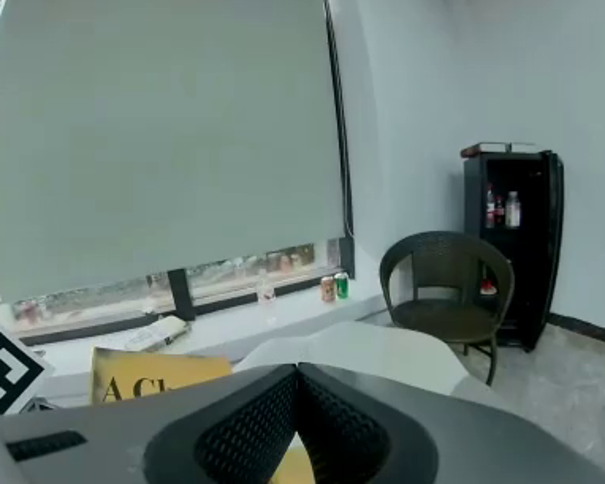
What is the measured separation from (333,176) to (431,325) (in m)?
0.826

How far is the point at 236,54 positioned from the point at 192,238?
0.849 metres

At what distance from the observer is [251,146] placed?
3.275 feet

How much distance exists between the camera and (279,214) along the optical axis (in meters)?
1.099

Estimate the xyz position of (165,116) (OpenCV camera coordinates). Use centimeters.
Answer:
(-55.0, -51.3, 82.4)

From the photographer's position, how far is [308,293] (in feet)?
4.024

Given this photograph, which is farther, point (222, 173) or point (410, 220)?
point (410, 220)

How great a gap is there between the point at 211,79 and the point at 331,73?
625mm

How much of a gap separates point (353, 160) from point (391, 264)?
550 millimetres

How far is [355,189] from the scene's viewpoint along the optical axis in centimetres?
119.0

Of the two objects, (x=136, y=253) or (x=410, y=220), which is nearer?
(x=136, y=253)

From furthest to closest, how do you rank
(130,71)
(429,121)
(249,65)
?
1. (429,121)
2. (249,65)
3. (130,71)

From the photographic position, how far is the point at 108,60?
26.45 inches

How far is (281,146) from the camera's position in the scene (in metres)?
1.057

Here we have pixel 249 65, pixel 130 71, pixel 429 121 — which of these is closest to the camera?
pixel 130 71

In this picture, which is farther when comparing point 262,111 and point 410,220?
point 410,220

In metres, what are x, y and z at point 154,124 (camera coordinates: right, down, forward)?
(-0.589, -0.477, 0.810)

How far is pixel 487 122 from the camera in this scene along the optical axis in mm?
1294

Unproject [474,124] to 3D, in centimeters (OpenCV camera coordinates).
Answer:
(117.6, -81.4, 134.5)

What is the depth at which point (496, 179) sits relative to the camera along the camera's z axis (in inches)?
39.60

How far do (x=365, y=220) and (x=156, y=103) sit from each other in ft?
3.537

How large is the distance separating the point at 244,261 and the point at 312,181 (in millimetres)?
538

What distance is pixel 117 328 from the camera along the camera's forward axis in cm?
88.4
